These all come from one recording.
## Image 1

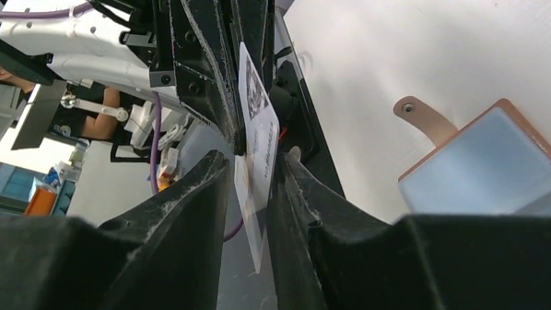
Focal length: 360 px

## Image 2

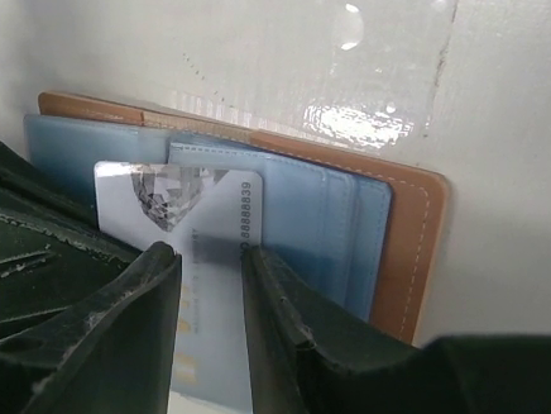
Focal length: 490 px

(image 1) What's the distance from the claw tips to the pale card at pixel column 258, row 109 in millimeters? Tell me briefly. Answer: The pale card at pixel column 258, row 109 is 34 millimeters away.
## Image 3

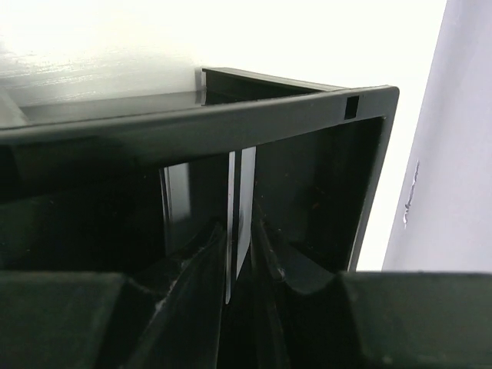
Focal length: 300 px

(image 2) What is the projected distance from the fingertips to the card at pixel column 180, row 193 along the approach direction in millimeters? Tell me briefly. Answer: Around 19 millimeters forward.
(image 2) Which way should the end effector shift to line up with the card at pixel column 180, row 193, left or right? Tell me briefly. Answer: My answer: left.
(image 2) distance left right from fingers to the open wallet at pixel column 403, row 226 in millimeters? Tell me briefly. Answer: 48 millimeters to the right.
